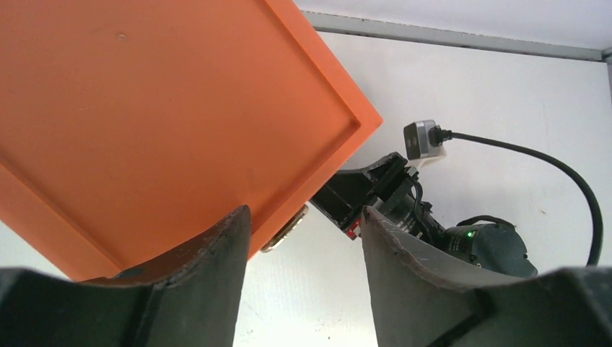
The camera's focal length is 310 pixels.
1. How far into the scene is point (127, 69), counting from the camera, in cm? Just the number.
13.5
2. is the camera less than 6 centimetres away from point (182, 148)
no
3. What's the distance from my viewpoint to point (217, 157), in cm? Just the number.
14.7
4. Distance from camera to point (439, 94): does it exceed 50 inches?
no
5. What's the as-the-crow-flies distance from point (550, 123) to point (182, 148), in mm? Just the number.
679
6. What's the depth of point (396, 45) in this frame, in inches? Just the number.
17.9
